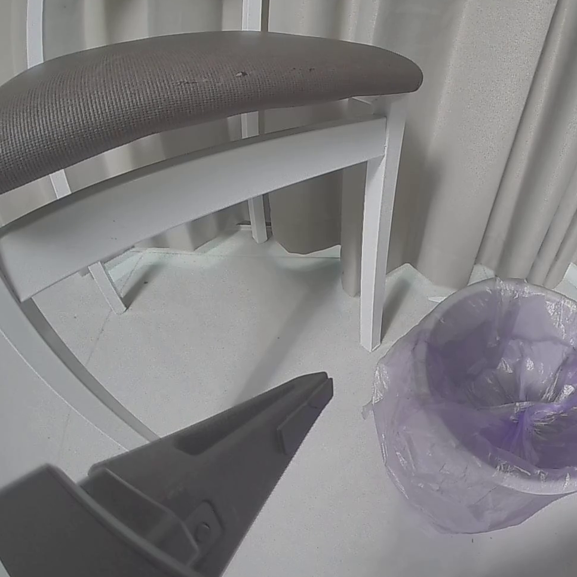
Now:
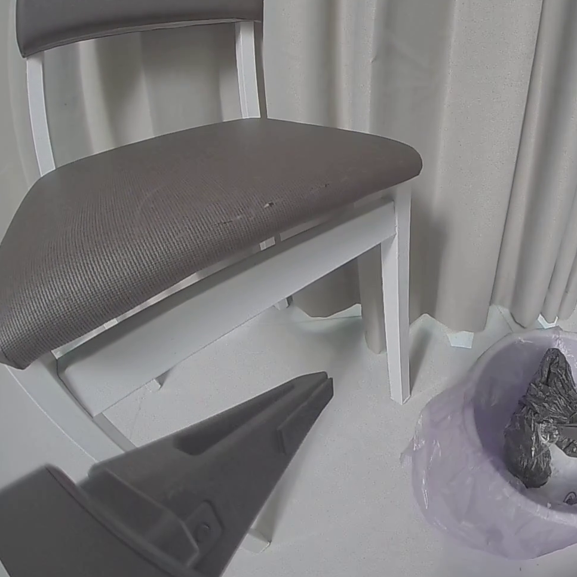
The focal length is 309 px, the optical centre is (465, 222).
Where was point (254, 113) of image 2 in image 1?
[254, 27]
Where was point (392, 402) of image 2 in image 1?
[361, 348]
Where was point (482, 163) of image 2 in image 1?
[487, 107]
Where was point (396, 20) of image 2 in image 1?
out of view
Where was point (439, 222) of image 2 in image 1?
[434, 165]
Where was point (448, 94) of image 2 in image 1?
[461, 31]
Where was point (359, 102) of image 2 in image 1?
[365, 19]
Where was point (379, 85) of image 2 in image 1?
[389, 3]
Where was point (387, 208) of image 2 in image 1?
[379, 123]
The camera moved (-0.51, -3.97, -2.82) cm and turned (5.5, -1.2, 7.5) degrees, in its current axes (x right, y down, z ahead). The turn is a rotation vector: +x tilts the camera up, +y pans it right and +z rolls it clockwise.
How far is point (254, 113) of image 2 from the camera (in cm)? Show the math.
In image 1: (254, 27)
Lens distortion: too large to triangulate
Depth by eye ~ 45.7 cm
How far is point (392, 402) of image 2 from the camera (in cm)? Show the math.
In image 1: (361, 348)
Lens distortion: too large to triangulate
Depth by eye ~ 50.0 cm
